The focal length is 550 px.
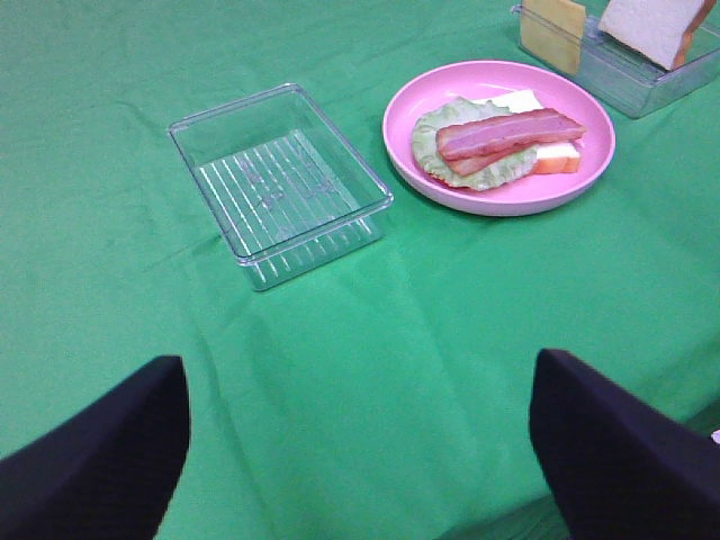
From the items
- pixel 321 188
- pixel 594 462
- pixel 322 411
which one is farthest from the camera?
pixel 321 188

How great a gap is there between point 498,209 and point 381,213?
98 mm

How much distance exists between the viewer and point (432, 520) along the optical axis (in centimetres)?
32.9

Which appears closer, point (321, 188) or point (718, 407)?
point (718, 407)

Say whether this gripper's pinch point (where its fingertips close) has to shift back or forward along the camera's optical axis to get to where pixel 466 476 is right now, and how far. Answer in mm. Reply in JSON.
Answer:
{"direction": "forward", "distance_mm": 224}

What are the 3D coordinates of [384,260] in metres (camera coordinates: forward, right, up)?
(0.457, 0.022, -0.012)

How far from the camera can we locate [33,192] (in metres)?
0.528

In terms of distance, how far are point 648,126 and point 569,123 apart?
10.0 centimetres

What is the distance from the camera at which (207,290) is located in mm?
443

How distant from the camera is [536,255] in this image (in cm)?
45.3

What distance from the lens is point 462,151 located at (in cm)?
49.4

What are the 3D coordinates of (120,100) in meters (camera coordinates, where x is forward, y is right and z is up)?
(0.622, -0.264, 0.161)

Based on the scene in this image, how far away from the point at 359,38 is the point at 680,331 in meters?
0.485

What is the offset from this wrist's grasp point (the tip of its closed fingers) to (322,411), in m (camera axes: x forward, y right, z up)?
(0.253, -0.024, -0.080)

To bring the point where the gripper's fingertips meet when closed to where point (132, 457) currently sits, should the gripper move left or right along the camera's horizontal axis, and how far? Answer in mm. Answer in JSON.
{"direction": "left", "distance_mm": 37}

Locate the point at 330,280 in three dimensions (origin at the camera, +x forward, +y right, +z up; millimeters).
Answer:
(445, -22, -28)

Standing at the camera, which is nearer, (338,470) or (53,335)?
(338,470)

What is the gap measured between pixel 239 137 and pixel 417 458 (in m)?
0.345

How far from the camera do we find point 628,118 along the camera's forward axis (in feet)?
1.853

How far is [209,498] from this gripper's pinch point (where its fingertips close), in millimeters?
267

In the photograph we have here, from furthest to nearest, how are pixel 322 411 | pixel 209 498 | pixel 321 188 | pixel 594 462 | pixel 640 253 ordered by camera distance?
pixel 321 188, pixel 640 253, pixel 322 411, pixel 209 498, pixel 594 462

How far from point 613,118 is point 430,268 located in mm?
274

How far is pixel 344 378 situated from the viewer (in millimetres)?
388

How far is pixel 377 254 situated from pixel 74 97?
1.356 ft

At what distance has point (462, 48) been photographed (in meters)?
0.664

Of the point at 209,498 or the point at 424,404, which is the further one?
the point at 424,404

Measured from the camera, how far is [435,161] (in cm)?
50.0
